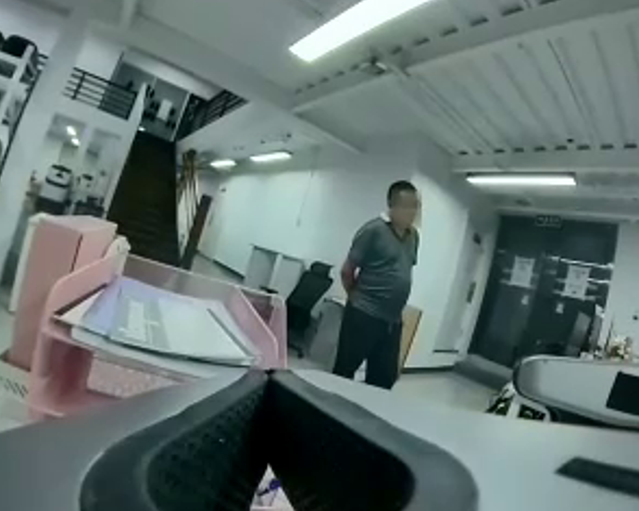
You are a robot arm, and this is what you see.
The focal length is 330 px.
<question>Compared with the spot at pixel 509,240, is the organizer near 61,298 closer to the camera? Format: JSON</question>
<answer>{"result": true}</answer>
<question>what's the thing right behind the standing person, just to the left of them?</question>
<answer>it's a black office chair.</answer>
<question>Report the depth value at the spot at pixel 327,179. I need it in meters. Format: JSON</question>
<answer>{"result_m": 4.59}</answer>
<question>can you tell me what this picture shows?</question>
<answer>a man stands with his hands behind his back in a white indoor space with stairs, seen past a black gripper and a pink tray of papers on a table.</answer>
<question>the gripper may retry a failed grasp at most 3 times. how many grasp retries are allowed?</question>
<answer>3 retries at most</answer>
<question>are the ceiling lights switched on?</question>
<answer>yes, the ceiling lights are on.</answer>
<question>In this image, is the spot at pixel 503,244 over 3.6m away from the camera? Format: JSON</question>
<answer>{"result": true}</answer>
